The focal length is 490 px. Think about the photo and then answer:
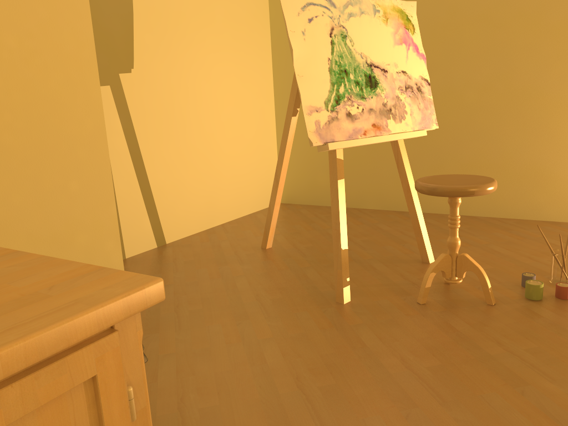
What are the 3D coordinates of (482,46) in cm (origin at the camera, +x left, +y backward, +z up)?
(-142, -352, 119)

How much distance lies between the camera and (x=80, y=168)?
128cm

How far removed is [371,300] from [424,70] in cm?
135

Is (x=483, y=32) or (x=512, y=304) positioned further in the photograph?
(x=483, y=32)

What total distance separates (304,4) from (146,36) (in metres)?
1.45

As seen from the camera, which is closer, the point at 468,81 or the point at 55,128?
the point at 55,128

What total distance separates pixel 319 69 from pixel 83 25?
1.16m

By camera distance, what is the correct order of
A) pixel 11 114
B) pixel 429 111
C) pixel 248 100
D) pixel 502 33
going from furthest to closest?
pixel 248 100, pixel 502 33, pixel 429 111, pixel 11 114

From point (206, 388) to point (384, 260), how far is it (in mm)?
1510

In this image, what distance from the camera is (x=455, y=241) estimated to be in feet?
7.27

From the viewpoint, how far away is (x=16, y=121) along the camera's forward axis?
113cm

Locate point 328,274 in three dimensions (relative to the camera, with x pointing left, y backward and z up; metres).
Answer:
(-0.24, -2.68, -0.34)

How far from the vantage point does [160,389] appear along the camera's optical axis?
5.46ft

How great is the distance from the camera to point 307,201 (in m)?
4.57

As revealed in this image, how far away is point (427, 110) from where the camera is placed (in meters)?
2.75

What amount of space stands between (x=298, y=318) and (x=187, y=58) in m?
2.23

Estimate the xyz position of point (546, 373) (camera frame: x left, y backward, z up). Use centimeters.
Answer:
(-87, -163, -53)

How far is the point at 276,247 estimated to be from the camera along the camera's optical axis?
128 inches

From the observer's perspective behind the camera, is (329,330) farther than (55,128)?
Yes

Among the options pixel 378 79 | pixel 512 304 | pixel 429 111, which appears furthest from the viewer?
pixel 429 111

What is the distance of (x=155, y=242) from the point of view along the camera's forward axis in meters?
3.40

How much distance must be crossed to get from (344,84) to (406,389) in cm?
137

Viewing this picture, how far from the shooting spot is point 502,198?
3.66m
